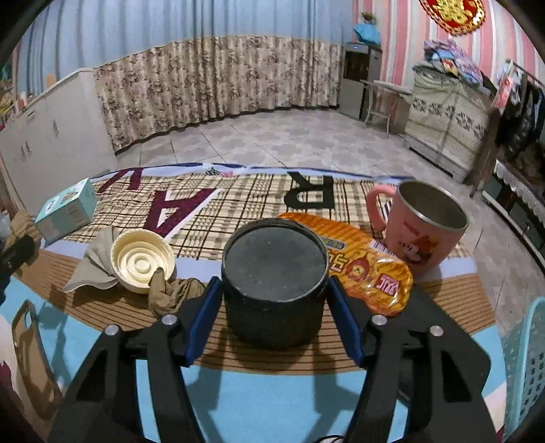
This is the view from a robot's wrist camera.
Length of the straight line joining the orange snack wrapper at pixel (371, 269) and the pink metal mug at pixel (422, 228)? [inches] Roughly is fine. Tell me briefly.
2 inches
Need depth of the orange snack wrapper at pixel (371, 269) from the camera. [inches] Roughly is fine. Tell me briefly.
Maybe 6 inches.
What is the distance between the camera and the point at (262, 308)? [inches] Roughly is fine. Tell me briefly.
4 inches or so.
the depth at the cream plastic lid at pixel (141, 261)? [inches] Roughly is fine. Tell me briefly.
Roughly 6 inches from the viewpoint.
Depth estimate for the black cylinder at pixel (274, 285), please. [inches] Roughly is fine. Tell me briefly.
Looks like 4 inches.
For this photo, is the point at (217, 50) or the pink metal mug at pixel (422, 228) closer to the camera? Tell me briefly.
The pink metal mug at pixel (422, 228), by the look of it.
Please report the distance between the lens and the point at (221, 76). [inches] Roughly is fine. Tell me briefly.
Its depth is about 67 inches.
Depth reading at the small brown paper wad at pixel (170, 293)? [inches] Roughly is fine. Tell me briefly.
5 inches or so.
